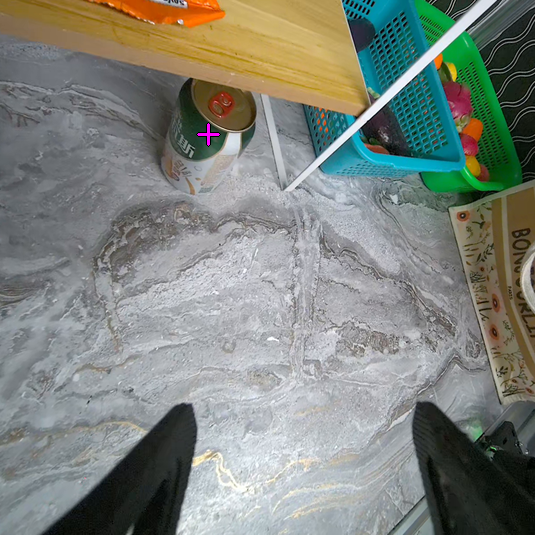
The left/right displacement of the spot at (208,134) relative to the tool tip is 0.074 m left.
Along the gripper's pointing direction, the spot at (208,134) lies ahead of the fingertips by 0.189 m.
